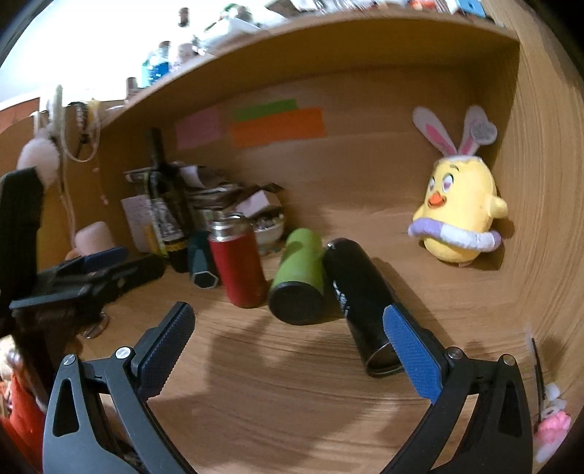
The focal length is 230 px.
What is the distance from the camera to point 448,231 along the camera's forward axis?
253mm

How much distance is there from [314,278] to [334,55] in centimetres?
32.9

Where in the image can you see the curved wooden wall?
[540, 219]

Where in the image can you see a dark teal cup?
[201,263]

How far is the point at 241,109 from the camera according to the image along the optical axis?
43.9 cm

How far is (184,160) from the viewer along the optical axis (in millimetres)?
546

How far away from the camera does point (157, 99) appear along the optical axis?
291mm

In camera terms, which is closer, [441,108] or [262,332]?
[262,332]

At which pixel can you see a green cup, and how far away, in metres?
(299,277), 0.250 metres

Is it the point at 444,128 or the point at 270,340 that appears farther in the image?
the point at 444,128

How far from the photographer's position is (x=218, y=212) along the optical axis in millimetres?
443

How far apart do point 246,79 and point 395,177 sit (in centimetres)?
34.4

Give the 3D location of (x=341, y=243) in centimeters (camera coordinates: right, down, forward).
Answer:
(7.8, 0.2, 31.5)

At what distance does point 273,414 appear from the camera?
0.524 ft

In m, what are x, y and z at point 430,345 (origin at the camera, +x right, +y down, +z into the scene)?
(0.056, 0.040, 0.068)

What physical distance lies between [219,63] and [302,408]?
0.412m

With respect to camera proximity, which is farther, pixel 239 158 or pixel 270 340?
pixel 239 158

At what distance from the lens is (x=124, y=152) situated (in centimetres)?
43.3

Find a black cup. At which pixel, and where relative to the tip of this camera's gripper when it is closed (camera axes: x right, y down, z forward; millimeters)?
[360, 299], offset (72, 21, 84)

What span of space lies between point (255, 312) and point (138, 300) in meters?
0.247

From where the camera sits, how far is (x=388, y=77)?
31.4cm
